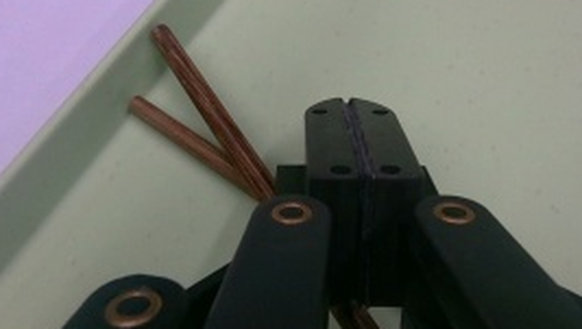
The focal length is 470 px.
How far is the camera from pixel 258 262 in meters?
0.066

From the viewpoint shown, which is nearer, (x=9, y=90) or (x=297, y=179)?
(x=297, y=179)

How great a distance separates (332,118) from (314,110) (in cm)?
1.4

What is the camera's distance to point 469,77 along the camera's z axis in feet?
0.400

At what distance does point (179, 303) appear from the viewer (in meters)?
0.064

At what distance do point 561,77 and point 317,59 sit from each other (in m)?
0.065

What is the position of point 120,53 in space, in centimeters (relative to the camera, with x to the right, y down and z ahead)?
(-4.0, -2.6, 11.4)

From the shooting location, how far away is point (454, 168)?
113mm

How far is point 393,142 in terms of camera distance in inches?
3.50

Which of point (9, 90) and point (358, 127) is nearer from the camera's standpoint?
point (358, 127)

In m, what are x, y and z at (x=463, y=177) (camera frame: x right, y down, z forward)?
(0.042, 0.003, 0.112)

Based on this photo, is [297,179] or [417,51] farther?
[417,51]

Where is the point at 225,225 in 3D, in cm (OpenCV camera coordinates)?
(-1.5, 1.4, 10.9)

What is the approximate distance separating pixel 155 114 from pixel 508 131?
0.088 metres

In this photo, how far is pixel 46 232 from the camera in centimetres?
11.0

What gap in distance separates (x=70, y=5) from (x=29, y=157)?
0.055 m

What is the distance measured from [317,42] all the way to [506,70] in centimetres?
5.1

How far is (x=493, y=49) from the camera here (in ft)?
0.411

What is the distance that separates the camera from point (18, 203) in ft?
0.344

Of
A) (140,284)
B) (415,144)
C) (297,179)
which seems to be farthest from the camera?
(415,144)

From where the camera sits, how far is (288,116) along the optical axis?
0.390 ft

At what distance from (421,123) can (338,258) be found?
5.0 cm

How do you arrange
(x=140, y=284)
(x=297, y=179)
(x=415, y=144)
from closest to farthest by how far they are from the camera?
(x=140, y=284), (x=297, y=179), (x=415, y=144)
